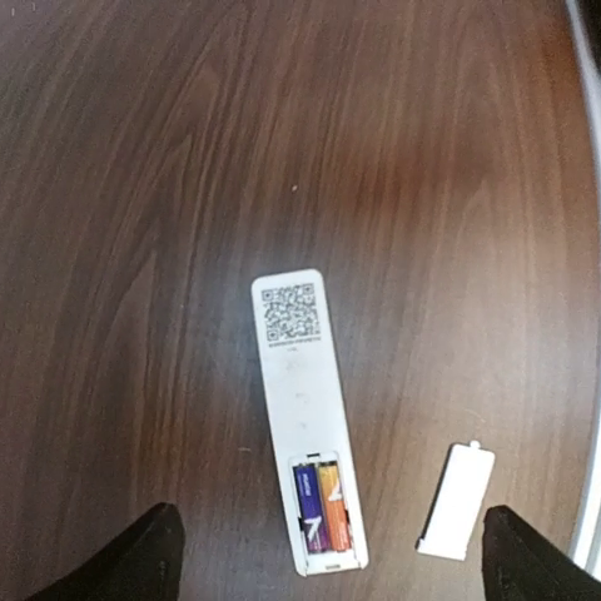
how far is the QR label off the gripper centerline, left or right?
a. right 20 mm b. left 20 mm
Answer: b
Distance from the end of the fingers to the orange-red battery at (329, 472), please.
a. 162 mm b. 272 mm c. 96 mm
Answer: c
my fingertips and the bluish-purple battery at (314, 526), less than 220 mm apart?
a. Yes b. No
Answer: a
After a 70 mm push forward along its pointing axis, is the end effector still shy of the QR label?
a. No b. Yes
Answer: b
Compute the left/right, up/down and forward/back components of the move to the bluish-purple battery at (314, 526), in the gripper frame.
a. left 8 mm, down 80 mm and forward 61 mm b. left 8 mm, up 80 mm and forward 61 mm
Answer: a
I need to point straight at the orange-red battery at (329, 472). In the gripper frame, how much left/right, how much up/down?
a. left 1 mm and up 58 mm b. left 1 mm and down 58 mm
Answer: b
